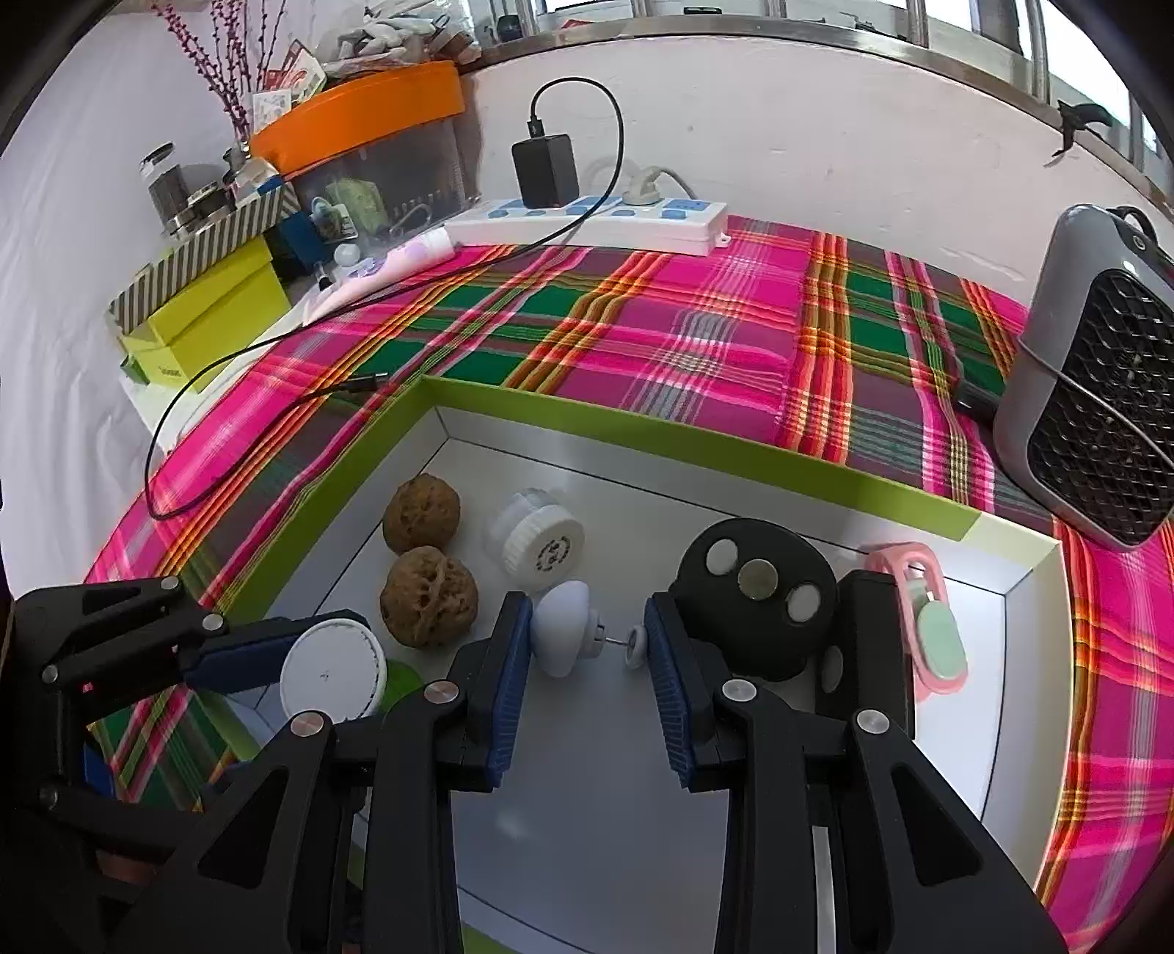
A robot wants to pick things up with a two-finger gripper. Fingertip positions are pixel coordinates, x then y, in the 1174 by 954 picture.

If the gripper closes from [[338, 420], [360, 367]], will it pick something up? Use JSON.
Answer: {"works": true}

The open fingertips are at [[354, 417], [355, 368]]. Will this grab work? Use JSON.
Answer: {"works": true}

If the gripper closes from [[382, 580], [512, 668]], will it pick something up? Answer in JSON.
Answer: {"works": true}

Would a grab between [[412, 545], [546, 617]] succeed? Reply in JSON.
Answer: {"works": false, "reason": "slips"}

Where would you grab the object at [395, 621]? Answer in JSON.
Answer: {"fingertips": [[411, 538], [481, 709]]}

